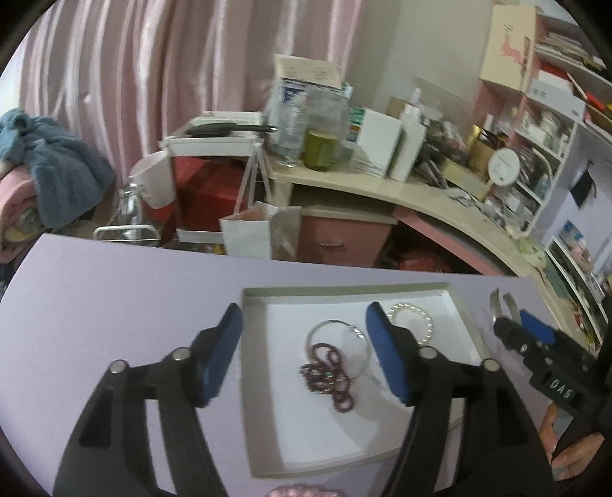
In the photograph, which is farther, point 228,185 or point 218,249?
point 218,249

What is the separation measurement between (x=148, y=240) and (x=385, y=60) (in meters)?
1.051

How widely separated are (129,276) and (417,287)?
0.387 m

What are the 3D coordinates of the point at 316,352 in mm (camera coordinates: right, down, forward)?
(11, 104, 223)

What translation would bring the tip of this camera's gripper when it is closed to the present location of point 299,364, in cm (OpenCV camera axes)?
(-0.5, 7.7, 8.0)

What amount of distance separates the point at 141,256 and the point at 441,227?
737mm

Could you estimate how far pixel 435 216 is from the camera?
0.588 m

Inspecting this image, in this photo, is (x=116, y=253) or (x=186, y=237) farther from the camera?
(x=186, y=237)

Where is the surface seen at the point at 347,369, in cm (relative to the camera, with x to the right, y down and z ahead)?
(4.3, 12.1, 21.4)

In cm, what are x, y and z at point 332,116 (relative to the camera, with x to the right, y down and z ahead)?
(7.3, -35.0, 54.4)

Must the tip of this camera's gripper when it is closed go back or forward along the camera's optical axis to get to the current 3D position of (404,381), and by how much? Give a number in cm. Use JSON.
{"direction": "back", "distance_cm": 6.5}

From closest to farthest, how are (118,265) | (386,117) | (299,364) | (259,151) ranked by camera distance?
(299,364) < (118,265) < (259,151) < (386,117)

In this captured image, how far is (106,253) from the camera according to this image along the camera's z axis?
252mm

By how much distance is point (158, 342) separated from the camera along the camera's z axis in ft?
0.634

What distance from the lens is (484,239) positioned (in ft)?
1.782

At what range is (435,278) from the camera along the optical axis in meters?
0.348

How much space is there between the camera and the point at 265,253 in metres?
0.544

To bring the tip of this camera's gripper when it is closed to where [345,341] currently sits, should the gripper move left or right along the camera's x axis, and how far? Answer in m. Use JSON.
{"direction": "right", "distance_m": 0.044}

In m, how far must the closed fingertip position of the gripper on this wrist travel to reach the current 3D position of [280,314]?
0.127

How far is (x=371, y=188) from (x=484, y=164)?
658 mm

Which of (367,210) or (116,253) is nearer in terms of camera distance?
(116,253)

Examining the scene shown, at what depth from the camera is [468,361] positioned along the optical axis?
0.232 m

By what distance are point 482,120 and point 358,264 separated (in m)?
1.003

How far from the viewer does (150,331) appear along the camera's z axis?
0.651 ft

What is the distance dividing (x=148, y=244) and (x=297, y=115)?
54.3cm

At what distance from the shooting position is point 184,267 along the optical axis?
272mm

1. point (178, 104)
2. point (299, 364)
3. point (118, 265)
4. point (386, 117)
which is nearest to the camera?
point (299, 364)
